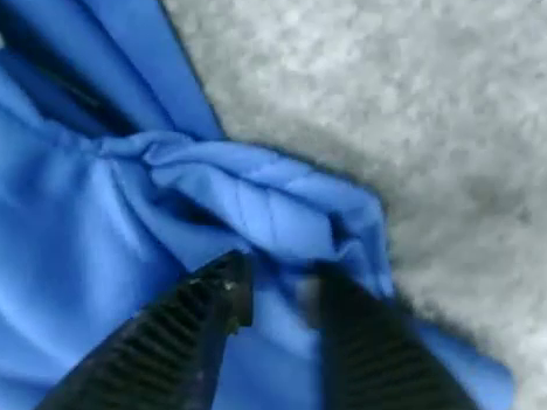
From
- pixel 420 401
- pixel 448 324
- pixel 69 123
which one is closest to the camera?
pixel 420 401

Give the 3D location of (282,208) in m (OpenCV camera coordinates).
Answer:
(0.002, 0.001, 0.114)

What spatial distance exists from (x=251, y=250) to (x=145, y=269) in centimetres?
2.5

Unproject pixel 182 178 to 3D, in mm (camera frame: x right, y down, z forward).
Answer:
(-20, -6, 115)

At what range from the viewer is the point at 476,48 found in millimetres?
89

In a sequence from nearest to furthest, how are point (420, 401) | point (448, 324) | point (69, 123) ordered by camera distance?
point (420, 401) < point (69, 123) < point (448, 324)

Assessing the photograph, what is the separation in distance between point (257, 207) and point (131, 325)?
0.035 metres

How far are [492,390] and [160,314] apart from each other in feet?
0.290

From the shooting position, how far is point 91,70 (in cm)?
10.4

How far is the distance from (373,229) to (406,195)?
0.033ft

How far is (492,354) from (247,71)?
0.338ft

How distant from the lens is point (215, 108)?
0.110m

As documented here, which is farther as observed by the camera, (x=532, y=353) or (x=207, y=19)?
(x=532, y=353)

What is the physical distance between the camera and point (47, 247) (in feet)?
0.392

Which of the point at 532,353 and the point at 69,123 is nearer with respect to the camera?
the point at 69,123

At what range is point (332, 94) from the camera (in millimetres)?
101

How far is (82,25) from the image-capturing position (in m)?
0.099

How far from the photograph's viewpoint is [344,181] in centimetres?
11.2

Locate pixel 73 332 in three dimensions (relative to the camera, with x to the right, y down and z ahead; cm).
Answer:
(-4.6, 2.9, 12.4)

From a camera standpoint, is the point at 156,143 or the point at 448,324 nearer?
the point at 156,143

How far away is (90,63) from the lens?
10.3 cm

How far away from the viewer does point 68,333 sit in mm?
124

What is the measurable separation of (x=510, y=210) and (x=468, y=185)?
0.011 m
